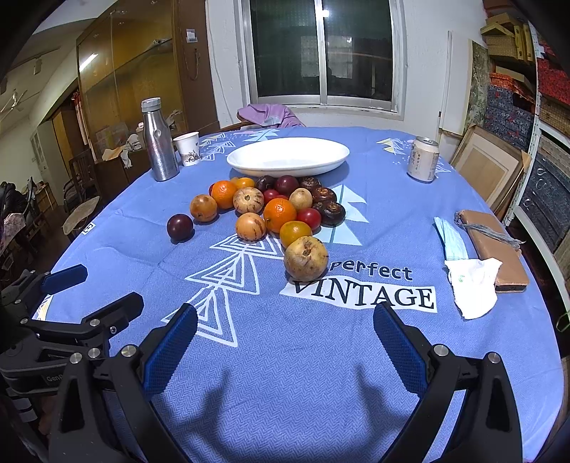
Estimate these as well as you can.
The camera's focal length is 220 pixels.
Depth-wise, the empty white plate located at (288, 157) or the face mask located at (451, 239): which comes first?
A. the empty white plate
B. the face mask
B
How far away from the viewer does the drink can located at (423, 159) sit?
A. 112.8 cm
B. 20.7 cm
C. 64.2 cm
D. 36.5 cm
D
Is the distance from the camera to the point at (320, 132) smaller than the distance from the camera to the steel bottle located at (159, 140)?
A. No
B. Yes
A
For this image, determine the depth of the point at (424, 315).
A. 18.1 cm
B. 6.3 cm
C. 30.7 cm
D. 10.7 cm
A
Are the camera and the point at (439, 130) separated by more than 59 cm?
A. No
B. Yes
B
